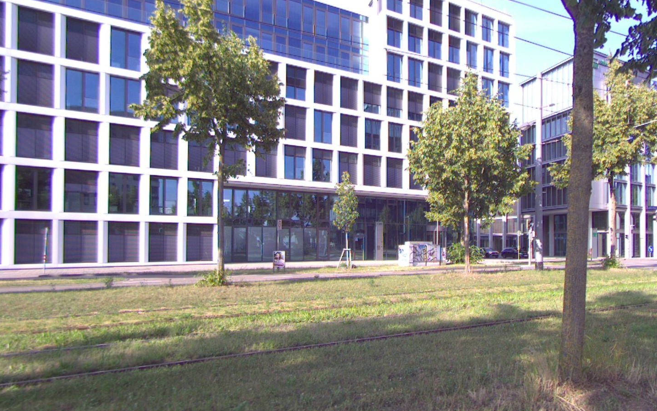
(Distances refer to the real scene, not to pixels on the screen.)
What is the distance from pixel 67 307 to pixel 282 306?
14.6 feet

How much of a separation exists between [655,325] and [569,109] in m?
5.13

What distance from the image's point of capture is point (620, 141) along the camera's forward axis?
2059 cm

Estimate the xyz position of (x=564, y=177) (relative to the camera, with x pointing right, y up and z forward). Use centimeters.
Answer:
(199, 23, 371)

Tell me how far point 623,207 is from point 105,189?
6689 cm

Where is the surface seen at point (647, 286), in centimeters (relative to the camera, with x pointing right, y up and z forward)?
(924, -224, 1243)

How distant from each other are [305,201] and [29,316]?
4737cm

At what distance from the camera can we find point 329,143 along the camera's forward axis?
41.9 meters

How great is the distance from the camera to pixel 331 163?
41893 millimetres

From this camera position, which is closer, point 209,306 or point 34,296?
point 209,306

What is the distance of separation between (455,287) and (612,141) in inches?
552

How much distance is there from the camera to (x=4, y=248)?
30.4 metres

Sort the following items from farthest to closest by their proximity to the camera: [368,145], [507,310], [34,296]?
[368,145]
[34,296]
[507,310]

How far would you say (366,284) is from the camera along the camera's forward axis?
44.6 feet

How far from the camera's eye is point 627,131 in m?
20.7

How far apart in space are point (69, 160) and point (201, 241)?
10481 millimetres

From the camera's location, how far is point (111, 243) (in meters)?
33.5

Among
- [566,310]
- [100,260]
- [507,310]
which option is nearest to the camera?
[566,310]

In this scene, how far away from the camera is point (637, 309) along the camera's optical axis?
8702 millimetres

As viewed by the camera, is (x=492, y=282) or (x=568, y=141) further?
(x=492, y=282)

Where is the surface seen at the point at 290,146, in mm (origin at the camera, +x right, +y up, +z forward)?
(-3323, 4915, 40296)

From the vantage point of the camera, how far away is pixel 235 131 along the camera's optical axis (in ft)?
50.2

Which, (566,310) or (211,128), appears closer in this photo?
(566,310)
